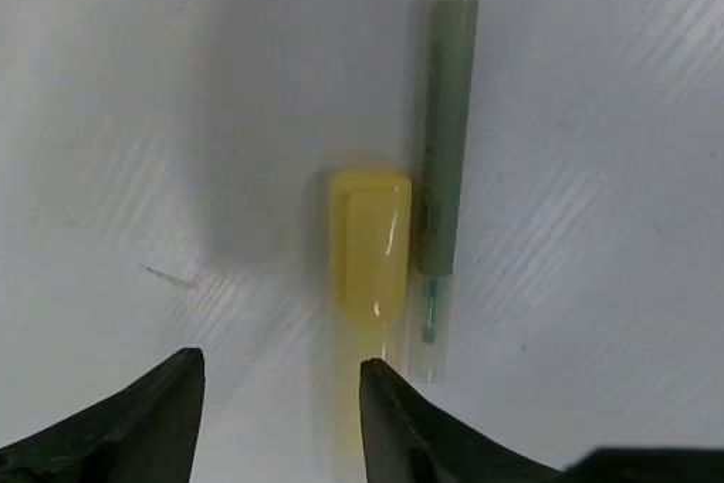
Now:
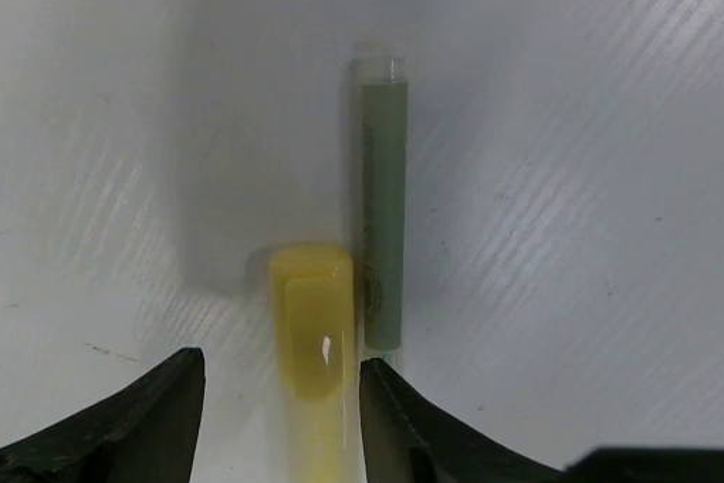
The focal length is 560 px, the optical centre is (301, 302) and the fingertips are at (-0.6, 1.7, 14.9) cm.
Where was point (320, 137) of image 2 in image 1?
[387, 56]
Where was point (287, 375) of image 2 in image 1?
[342, 291]
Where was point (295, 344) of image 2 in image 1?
[353, 257]
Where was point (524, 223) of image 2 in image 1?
[580, 155]
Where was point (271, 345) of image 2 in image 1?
[321, 274]
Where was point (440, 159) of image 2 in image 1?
[503, 84]
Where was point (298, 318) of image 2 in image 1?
[358, 232]
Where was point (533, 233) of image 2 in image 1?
[588, 166]
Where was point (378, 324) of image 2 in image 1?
[432, 249]
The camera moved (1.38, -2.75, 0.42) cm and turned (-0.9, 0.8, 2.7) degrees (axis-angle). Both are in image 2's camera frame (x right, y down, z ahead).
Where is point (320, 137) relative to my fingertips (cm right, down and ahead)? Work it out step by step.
In image 1: (387, 56)
Lens distortion: small
With the camera's turn undone = (387, 56) rotated by (0.9, -0.8, -2.7) degrees = (368, 42)
Shift in y = 42 − 137 = -95 px
Pixels from centre = 42 − 302 = -260 px
Depth = (focal length × move down − pixels from centre × move ahead) ÷ shift = (560 × (-2.75) − (-260) × 0.42) ÷ (-95) = (-1540 − (-109.2)) ÷ (-95) = -1430.8 ÷ (-95) = 15.1 cm
Right of the camera = (x − centre x) × depth ÷ focal length = (320 − 301) × 15.1 ÷ 560 = 0.5 cm
Down from the camera = (y − centre y) × depth ÷ focal length = (137 − 302) × 15.1 ÷ 560 = -4.4 cm
From the fingertips = (right, down, depth) − fingertips = (0.5, -4.4, 15.1) − (-0.6, 1.7, 14.9) = (1.1, -6.1, 0.2) cm
If I closed now, would that point be between the fingertips? no
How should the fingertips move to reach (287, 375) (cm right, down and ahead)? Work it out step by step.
In image 1: (342, 291)
Lens distortion: small
With the camera's turn undone = (342, 291) rotated by (0.9, -0.8, -2.7) degrees = (333, 280)
Shift in y = 280 − 375 = -95 px
Pixels from centre = 280 − 302 = -22 px
Depth = (focal length × move down − pixels from centre × move ahead) ÷ shift = (560 × (-2.75) − (-22) × 0.42) ÷ (-95) = (-1540 − (-9.24)) ÷ (-95) = -1530.76 ÷ (-95) = 16.1 cm
Right of the camera = (x − centre x) × depth ÷ focal length = (287 − 301) × 16.1 ÷ 560 = -0.4 cm
Down from the camera = (y − centre y) × depth ÷ focal length = (375 − 302) × 16.1 ÷ 560 = 2.1 cm
From the fingertips = (right, down, depth) − fingertips = (-0.4, 2.1, 16.1) − (-0.6, 1.7, 14.9) = (0.2, 0.4, 1.2) cm
If I closed now, would that point be between the fingertips? maybe
